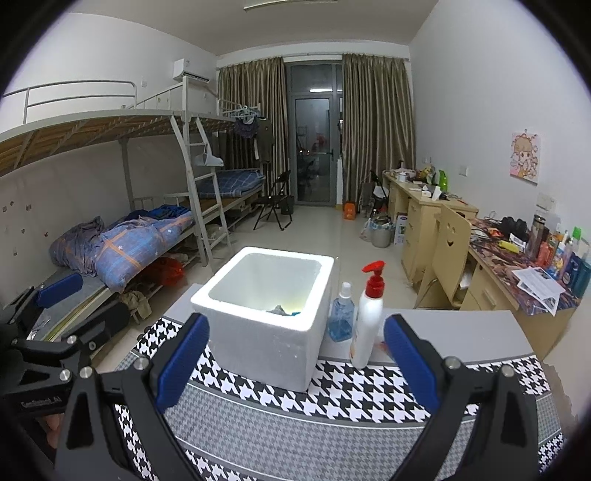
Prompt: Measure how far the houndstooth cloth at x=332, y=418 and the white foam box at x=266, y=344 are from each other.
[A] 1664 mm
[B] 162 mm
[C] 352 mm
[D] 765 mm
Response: B

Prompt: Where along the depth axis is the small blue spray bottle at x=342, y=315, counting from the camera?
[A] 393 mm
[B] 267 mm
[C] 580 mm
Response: A

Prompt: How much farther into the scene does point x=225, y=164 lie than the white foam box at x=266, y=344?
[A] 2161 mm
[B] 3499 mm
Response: B

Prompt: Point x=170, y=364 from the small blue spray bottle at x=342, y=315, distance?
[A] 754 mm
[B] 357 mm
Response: B

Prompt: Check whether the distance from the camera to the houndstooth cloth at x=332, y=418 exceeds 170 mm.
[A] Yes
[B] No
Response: A

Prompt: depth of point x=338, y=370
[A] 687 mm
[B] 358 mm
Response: B

